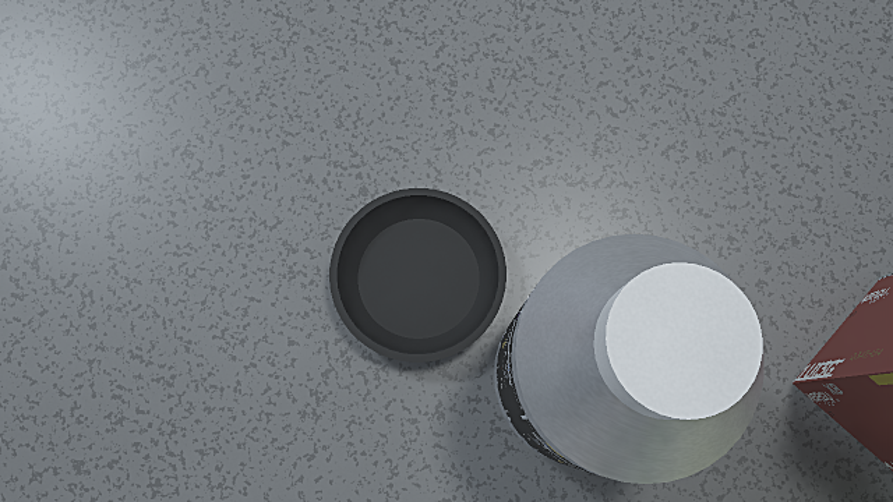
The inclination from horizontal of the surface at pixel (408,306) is 0 degrees.
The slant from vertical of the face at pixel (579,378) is 34 degrees.
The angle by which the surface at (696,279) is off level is 0 degrees.
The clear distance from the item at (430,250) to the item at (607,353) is 5 millimetres.
